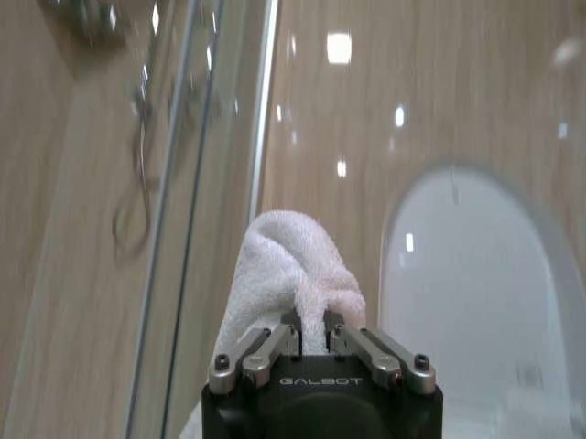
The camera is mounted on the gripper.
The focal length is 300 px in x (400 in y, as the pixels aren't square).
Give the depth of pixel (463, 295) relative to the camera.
39 centimeters from the camera.
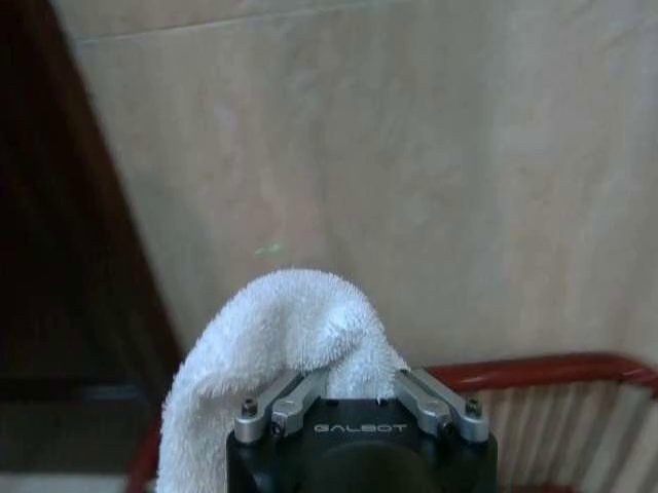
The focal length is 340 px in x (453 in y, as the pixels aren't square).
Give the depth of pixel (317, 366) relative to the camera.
17 centimeters from the camera.
